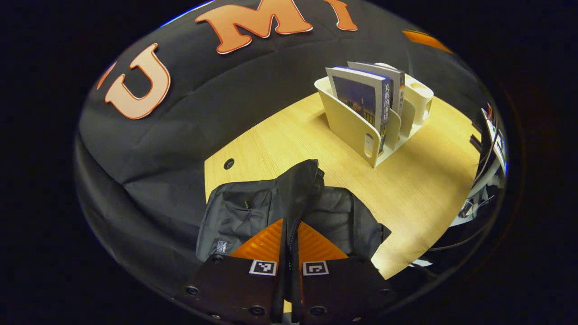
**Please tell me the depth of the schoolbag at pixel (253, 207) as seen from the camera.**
33.5 cm.

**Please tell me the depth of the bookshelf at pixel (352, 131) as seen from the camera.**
33.9 cm.

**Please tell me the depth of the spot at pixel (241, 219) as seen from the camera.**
32.6 cm.

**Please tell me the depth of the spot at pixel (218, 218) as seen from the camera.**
34.4 cm.

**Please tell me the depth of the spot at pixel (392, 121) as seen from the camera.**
27.0 cm.

